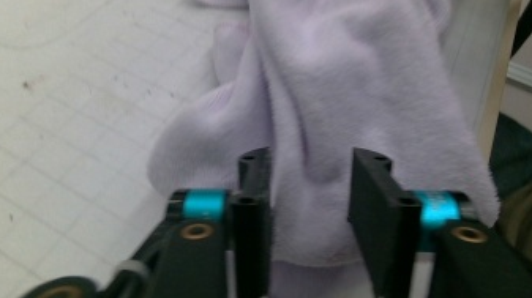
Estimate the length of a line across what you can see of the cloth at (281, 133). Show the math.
True size ≈ 13.2 cm
Endpoints: (149, 166), (454, 92)
Size in the image = sqrt((454 - 149)^2 + (166 - 92)^2) = 314 px
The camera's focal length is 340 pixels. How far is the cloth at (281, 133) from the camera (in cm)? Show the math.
Depth = focal length * true size / size in the image = 340 * 13.2 / 314 = 14.3 cm
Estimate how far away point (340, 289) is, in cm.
15.6
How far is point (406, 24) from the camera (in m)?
0.139
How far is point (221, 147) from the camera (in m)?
0.140
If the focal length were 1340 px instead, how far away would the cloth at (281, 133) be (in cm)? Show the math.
Depth = focal length * true size / size in the image = 1340 * 13.2 / 314 = 56.3 cm
